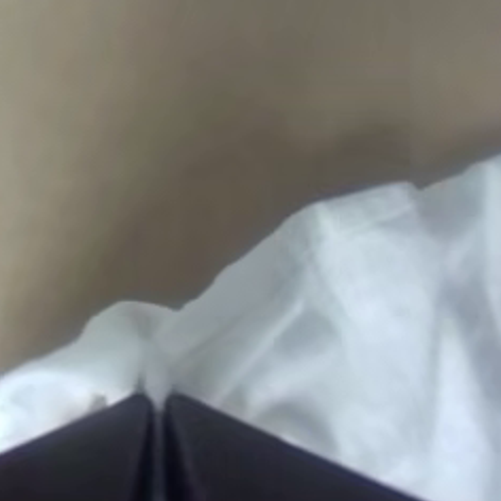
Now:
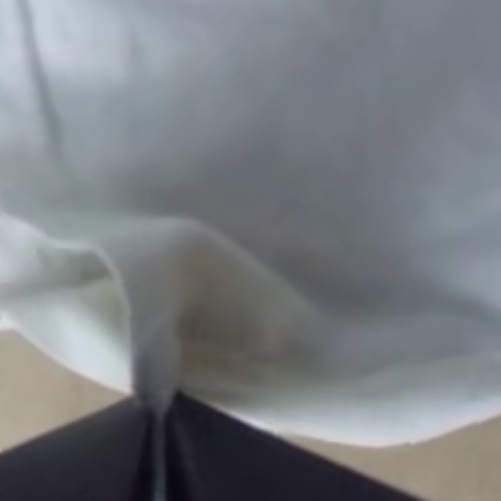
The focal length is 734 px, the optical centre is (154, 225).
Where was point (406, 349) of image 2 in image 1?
out of view
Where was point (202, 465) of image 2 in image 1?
on the gripper
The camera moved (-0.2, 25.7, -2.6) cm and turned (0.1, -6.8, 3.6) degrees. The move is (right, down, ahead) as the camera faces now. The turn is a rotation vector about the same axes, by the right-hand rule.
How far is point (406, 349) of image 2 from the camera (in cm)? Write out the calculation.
Same point in image 1: out of view, so can't triangulate
Depth by eye ≈ 15.1 cm
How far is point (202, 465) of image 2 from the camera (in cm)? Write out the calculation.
Same point in image 1: it moves with the camera, so can't triangulate
Depth by eye ≈ 7.2 cm
